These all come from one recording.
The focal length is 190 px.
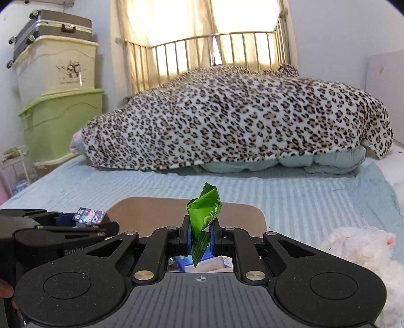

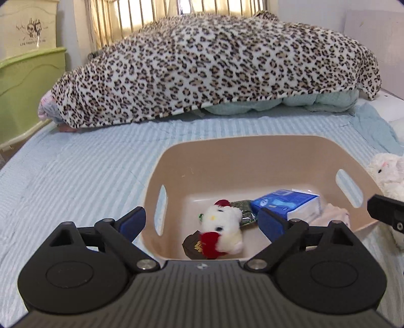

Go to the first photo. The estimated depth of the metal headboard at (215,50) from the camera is 160.6 cm.
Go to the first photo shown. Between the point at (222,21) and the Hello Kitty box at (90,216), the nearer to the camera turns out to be the Hello Kitty box at (90,216).
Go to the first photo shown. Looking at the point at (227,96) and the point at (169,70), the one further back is the point at (169,70).
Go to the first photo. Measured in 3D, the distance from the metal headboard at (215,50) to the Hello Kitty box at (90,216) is 195.9 cm.
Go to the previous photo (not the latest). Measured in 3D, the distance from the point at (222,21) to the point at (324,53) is 112.8 cm.
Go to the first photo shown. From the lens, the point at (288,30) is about 97.8 cm away.
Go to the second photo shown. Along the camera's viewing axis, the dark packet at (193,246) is 23.3 cm out.
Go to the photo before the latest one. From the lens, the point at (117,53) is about 127.9 cm away.
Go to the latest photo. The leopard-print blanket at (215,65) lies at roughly 51.9 cm from the camera.
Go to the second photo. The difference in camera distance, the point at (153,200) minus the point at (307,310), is 18.1 cm.
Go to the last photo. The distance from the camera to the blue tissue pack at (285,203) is 23.0 cm.
